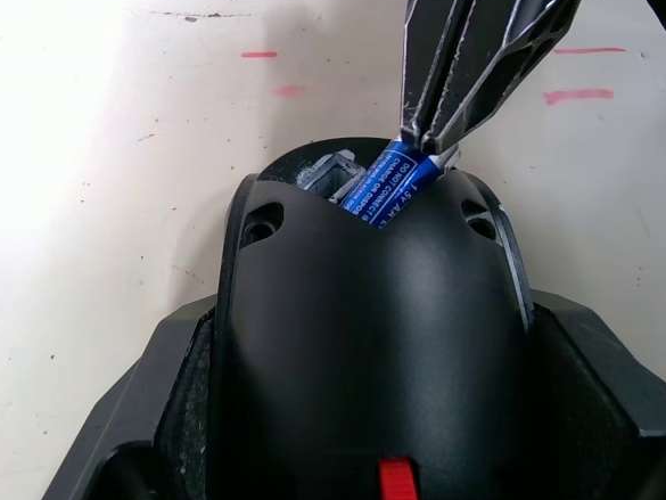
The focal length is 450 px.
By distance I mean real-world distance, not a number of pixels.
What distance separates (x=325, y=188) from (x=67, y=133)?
8.6 cm

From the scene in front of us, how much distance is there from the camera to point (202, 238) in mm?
112

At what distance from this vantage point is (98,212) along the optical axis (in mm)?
115

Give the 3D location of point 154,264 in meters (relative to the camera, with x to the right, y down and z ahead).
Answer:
(-0.044, 0.004, 0.108)

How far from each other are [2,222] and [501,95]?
12.3cm

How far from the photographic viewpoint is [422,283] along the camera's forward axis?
0.079 m

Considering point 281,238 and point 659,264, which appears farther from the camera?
point 659,264

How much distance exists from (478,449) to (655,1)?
0.563 ft

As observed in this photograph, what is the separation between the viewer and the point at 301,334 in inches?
2.89

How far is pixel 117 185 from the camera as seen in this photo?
0.119 metres

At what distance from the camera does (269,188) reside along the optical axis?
3.53 inches

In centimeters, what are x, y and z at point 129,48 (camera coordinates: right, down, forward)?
(-6.7, -6.7, 14.5)

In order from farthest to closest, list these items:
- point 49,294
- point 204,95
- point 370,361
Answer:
point 204,95, point 49,294, point 370,361

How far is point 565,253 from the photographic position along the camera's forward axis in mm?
111

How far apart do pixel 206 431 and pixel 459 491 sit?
40 mm

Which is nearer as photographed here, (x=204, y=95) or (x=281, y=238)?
(x=281, y=238)

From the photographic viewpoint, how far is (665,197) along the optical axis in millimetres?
120

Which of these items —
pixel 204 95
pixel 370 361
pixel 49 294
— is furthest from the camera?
pixel 204 95

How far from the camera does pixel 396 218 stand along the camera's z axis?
8.3cm

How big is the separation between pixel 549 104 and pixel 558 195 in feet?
0.111

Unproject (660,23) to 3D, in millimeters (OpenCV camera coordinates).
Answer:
(112, -78, 155)

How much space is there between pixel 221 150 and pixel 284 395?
3.12 inches

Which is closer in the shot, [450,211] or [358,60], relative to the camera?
[450,211]
